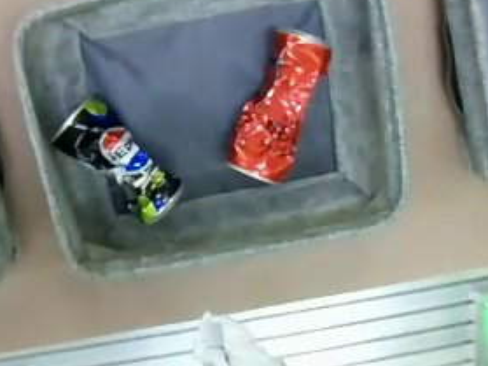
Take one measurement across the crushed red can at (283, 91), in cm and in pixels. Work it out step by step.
Physical size ≈ 12.2 cm
Opposite edges: (252, 178), (304, 36)
Size in the image = √((304 − 252)² + (178 − 36)²) = 151 px
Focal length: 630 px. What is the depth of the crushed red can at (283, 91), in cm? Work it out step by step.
Depth = focal length × physical size / size in the image = 630 × 12.2 / 151 = 50.9 cm
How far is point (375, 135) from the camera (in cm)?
52.6
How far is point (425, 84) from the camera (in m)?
0.542
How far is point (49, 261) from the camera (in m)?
0.585
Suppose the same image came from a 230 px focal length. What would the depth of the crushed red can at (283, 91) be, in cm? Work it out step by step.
Depth = focal length × physical size / size in the image = 230 × 12.2 / 151 = 18.6 cm
